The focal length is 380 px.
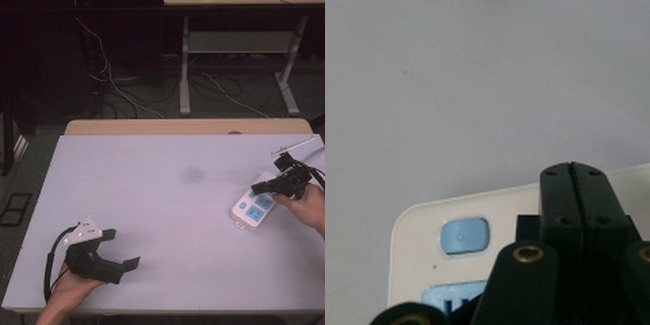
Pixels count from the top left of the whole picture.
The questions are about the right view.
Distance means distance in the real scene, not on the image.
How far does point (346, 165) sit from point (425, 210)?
3.32 inches

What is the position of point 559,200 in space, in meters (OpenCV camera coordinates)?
(0.017, 0.009, 0.084)

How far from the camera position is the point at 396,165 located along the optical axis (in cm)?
19.6

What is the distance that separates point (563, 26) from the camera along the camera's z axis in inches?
7.16

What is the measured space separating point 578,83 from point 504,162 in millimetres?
50

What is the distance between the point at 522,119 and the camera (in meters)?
0.174

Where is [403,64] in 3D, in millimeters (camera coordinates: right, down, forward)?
(-46, -55, 218)

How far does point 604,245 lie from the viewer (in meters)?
0.072

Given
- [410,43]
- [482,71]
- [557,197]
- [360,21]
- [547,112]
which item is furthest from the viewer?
[360,21]

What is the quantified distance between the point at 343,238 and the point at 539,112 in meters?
0.115

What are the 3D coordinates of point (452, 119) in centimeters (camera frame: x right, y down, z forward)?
(-1.6, -2.1, 19.0)

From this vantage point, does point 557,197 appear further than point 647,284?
Yes

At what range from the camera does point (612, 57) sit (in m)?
0.165

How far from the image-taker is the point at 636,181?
116mm

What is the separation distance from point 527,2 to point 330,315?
18.2 cm

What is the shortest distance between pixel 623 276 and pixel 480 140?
0.121m

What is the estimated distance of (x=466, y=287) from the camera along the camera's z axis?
0.127m

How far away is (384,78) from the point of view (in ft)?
0.724

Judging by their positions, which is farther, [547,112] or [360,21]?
[360,21]

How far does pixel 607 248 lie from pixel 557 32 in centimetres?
13.7

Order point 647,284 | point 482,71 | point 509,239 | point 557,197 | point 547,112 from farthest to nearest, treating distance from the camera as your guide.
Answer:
point 482,71 → point 547,112 → point 509,239 → point 557,197 → point 647,284

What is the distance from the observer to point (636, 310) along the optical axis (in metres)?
0.059

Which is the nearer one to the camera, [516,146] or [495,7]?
[516,146]
